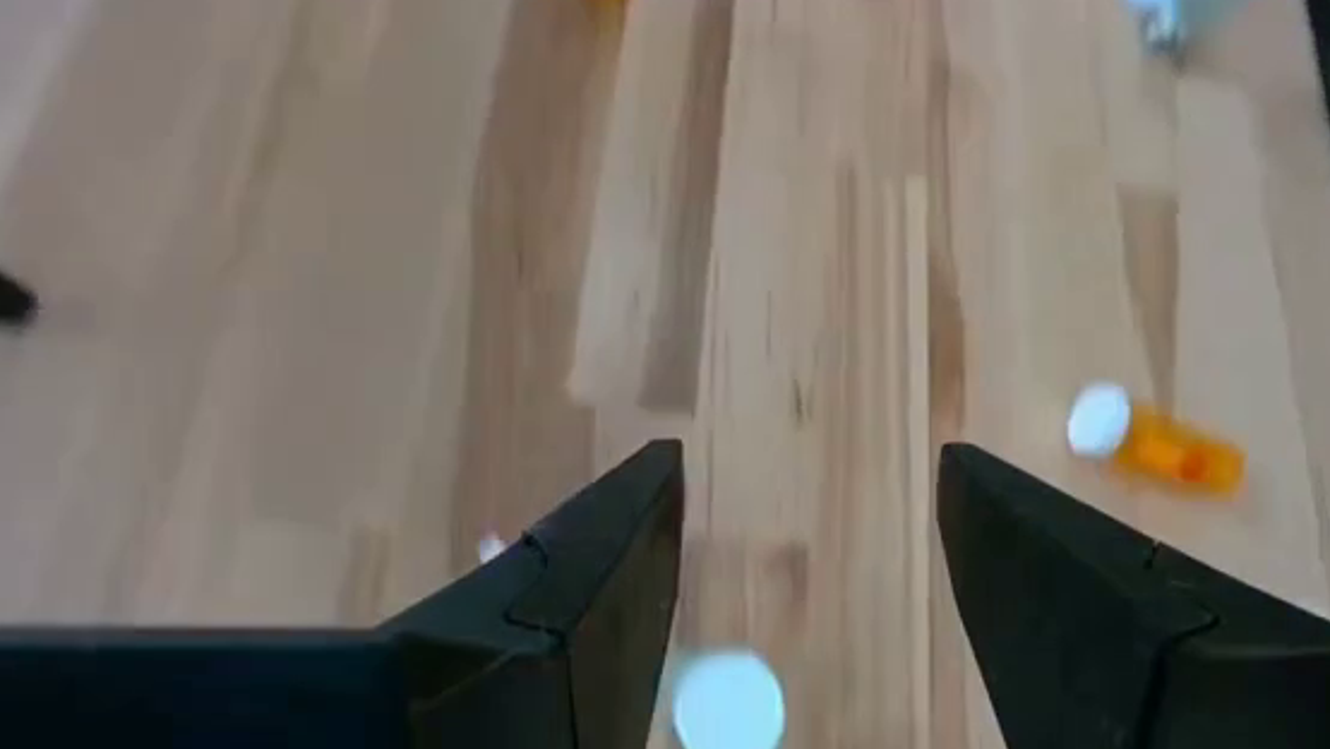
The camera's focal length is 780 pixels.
1. Compute the real length of the orange-yellow bottle at x=1129, y=435.
(1) 4.8 in
(2) 2.7 in
2
2. Quick one: is the orange-yellow bottle at x=1129, y=435 under 0.4 in wide?
(1) No
(2) Yes
1
